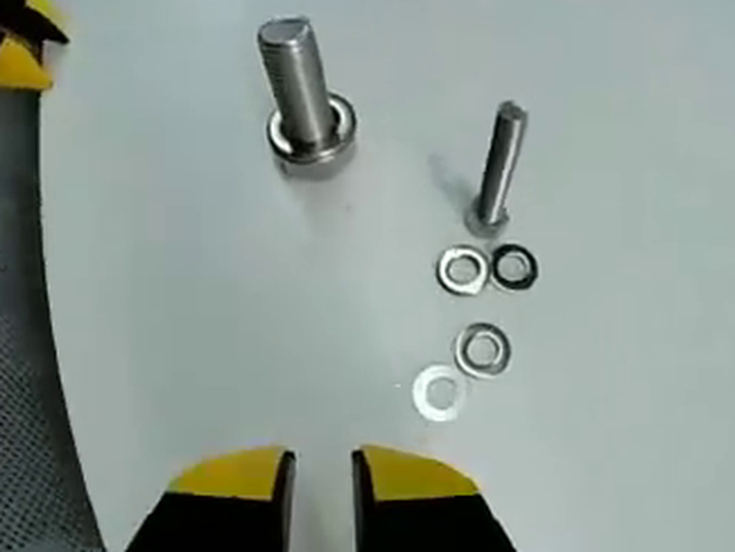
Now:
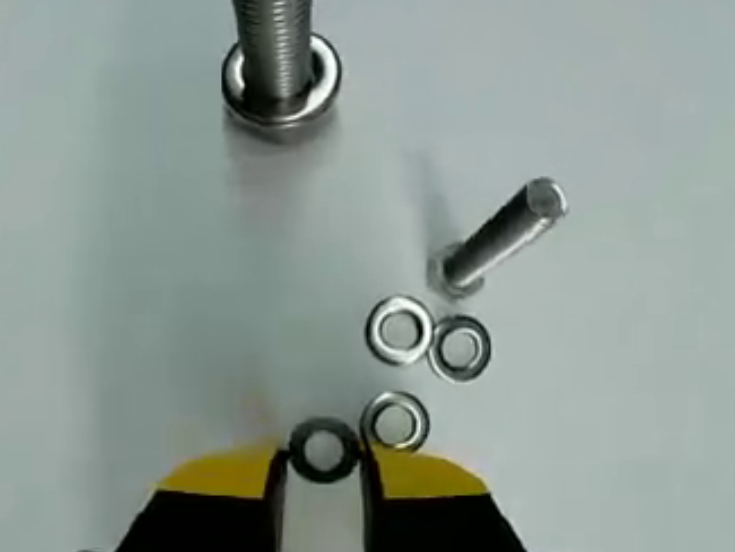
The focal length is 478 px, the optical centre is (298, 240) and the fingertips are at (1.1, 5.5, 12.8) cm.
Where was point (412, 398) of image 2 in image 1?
[488, 325]
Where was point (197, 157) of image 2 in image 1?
[266, 205]
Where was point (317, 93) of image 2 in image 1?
[341, 131]
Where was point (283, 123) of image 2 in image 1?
[323, 157]
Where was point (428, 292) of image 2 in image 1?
[474, 239]
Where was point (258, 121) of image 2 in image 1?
[304, 161]
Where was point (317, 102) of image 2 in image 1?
[343, 136]
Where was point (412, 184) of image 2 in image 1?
[432, 173]
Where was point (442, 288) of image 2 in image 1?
[482, 231]
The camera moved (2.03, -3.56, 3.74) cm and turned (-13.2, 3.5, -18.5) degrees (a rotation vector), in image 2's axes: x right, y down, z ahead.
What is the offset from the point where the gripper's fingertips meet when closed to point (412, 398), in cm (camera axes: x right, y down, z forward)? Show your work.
Same point in image 1: (488, 325)
Lens distortion: small
With the camera's turn undone = (488, 325) rotated by (13.2, -3.5, 18.5) degrees = (433, 264)
Parallax in y = 264 - 398 = -134 px
Pixels from centre = 264 - 240 = 24 px
Depth = (focal length · move down - pixels from centre · move ahead) / parallax = (478 · (-3.56) - 24 · 3.74) / (-134) = (-1701.68 - 89.76) / (-134) = -1791.44 / (-134) = 13.4 cm
Right of the camera ≈ 3.4 cm
Down from the camera ≈ 4.7 cm
From the fingertips = (right, down, depth) - fingertips = (3.4, 4.7, 13.4) - (1.1, 5.5, 12.8) = (2.3, -0.8, 0.6) cm
Would the fingertips close on that exact spot? maybe
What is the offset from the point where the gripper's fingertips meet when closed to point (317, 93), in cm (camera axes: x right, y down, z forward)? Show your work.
Same point in image 1: (341, 131)
Lens distortion: small
With the camera's turn undone = (341, 131) rotated by (13.2, -3.5, 18.5) degrees = (368, 26)
Parallax in y = 26 - 93 = -67 px
Pixels from centre = 26 - 240 = -214 px
Depth = (focal length · move down - pixels from centre · move ahead) / parallax = (478 · (-3.56) - (-214) · 3.74) / (-67) = (-1701.68 - (-800.36)) / (-67) = -901.32 / (-67) = 13.5 cm
Right of the camera ≈ 0.6 cm
Down from the camera ≈ -4.3 cm
From the fingertips = (right, down, depth) - fingertips = (0.6, -4.3, 13.5) - (1.1, 5.5, 12.8) = (-0.5, -9.8, 0.7) cm
Would the fingertips close on that exact spot? no
